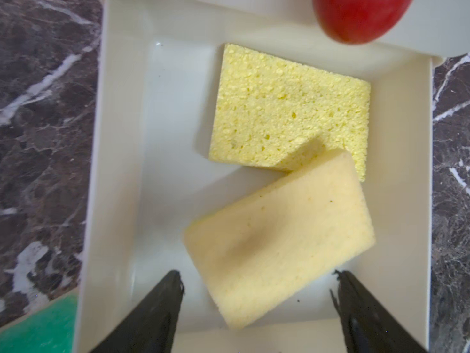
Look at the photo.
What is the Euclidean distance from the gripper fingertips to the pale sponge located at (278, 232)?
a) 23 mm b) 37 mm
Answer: b) 37 mm
